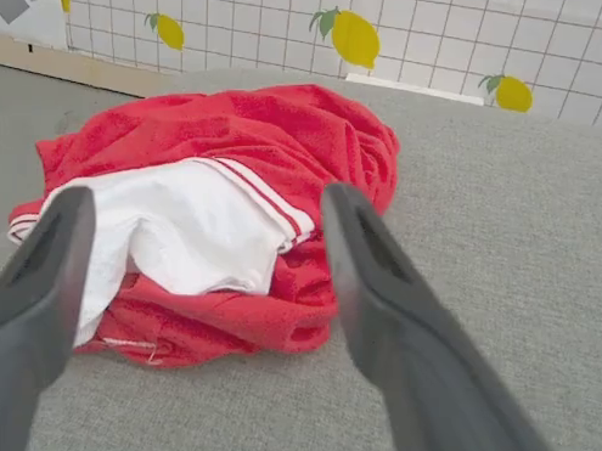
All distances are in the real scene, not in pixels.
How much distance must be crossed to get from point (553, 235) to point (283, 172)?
0.543ft

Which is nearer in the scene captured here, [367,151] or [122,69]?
[367,151]

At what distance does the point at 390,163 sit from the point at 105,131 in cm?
16.8

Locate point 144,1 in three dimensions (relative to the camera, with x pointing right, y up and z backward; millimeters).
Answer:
(-291, 423, -1068)

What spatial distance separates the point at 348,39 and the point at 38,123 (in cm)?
60.8

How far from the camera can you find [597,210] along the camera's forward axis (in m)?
0.394

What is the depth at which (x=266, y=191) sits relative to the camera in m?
0.286

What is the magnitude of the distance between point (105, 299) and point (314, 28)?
2.867 feet

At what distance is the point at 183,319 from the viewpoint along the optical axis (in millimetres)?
267

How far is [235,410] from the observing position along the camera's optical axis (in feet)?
0.837

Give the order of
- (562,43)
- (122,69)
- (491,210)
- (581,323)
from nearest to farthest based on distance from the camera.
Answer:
(581,323)
(491,210)
(562,43)
(122,69)

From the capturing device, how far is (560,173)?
1.400 feet

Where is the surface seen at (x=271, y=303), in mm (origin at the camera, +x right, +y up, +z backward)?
(-13, -33, -266)

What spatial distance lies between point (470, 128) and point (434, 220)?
133 mm

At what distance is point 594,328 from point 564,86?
0.782m

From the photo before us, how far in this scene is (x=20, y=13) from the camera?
45.09 inches

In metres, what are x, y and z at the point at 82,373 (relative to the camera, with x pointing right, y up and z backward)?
(-0.096, -0.066, -0.260)

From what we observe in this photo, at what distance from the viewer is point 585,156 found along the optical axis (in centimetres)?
45.3

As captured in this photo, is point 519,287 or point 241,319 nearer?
point 241,319

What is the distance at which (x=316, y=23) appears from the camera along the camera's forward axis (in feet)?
3.360

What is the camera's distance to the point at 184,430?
0.805 feet

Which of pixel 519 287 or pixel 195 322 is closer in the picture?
pixel 195 322

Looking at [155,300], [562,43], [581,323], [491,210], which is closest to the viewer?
[155,300]
